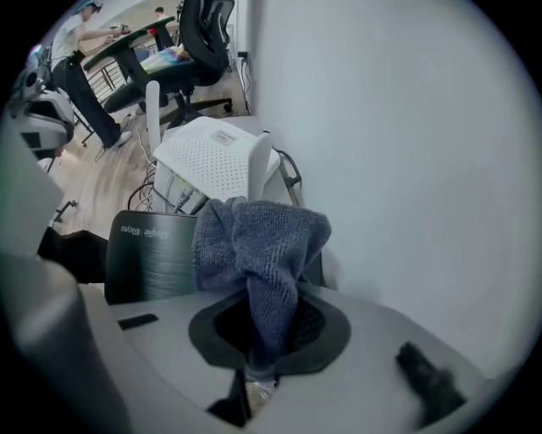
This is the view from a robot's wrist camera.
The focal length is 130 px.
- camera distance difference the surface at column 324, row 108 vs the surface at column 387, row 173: 4.5 cm.
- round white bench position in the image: Not in frame.
